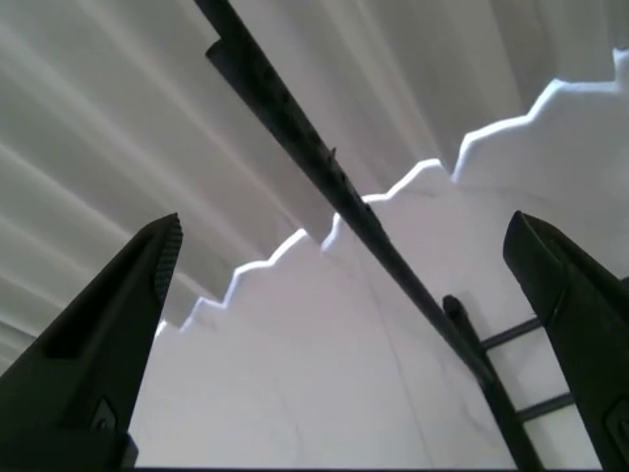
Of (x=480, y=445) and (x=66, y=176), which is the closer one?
(x=480, y=445)

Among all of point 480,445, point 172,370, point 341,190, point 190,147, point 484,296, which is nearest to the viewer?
point 341,190

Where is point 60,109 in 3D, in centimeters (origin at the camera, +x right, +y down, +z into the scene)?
(-58.5, -29.2, 96.5)

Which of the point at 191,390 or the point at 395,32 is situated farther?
the point at 191,390

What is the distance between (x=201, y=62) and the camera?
93.7cm

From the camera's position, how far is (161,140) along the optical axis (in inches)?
41.41

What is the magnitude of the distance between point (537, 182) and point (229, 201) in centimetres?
79.2

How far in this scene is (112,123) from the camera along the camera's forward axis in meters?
1.006

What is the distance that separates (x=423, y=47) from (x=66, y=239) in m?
1.059

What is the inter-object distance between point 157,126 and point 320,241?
0.549m

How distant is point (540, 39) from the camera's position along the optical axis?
3.379 feet

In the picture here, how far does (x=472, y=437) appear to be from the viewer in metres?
0.749

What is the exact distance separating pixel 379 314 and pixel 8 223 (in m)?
0.984

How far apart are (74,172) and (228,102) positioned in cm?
43.3

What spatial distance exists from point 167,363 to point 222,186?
1.985 ft

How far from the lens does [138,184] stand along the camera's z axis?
1.127 meters

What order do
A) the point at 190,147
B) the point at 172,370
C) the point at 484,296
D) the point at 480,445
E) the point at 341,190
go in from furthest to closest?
the point at 172,370, the point at 190,147, the point at 484,296, the point at 480,445, the point at 341,190

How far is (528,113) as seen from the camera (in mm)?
1129

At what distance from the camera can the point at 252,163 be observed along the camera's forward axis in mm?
1093

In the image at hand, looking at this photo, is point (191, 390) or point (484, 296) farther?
point (191, 390)

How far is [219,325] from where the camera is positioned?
1.310 metres

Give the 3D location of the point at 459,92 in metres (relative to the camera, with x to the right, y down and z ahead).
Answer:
(0.370, -0.366, 1.087)

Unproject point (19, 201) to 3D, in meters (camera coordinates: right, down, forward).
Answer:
(-0.753, -0.088, 1.062)
